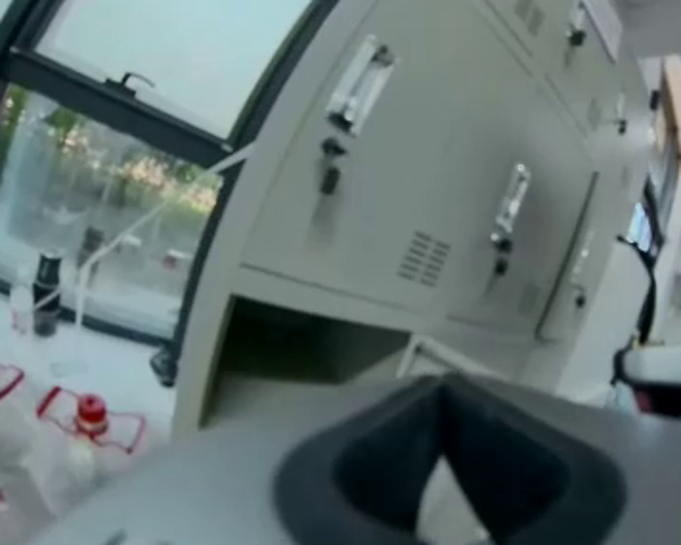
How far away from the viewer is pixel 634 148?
51.2 cm

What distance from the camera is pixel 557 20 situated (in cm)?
29.9

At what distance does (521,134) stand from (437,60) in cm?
19.0

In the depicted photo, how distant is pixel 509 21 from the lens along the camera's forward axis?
28.2 cm

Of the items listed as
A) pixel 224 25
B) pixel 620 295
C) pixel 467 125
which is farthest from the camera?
pixel 224 25

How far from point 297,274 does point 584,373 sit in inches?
38.11

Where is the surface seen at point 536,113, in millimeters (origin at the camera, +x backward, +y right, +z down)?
(-349, 306, -260)

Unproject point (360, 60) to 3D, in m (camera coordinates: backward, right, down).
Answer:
(-0.258, 0.008, -0.219)

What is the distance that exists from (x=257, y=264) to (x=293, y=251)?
38 mm

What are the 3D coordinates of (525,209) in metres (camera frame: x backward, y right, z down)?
(-0.404, 0.302, -0.102)

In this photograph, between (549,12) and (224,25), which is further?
(224,25)

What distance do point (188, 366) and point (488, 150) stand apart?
453 millimetres

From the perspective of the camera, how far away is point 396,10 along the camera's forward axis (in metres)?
0.245

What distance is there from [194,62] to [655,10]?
2298 mm

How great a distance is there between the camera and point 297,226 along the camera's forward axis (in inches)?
11.75

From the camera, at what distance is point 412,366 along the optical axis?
409 mm

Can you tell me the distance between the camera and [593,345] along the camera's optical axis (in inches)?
26.45

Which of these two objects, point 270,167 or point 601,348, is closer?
point 270,167

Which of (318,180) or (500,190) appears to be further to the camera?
(500,190)

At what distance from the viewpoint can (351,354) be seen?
570 mm

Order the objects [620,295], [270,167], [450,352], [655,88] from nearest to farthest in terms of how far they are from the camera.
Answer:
[270,167]
[450,352]
[620,295]
[655,88]

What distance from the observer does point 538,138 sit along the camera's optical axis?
0.367m

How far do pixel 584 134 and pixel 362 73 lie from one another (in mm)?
503
